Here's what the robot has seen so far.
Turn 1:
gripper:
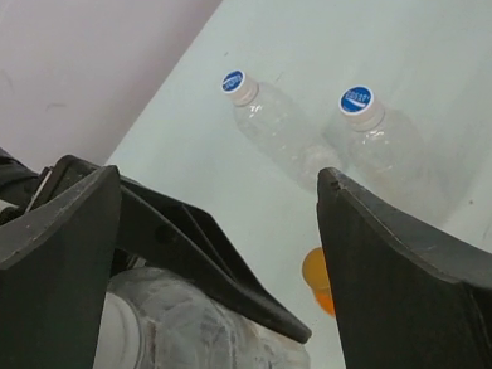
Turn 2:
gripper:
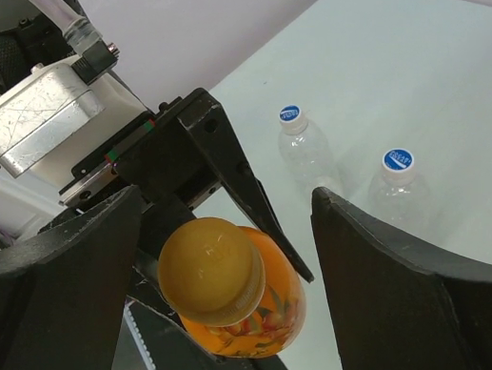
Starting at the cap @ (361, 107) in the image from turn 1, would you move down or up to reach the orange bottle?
down
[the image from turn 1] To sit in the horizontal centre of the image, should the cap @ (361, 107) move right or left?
left
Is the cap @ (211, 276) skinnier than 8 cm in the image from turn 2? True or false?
true
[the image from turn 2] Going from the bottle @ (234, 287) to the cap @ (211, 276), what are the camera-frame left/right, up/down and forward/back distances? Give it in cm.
left 0.8 cm, then up 0.3 cm, then forward 0.2 cm
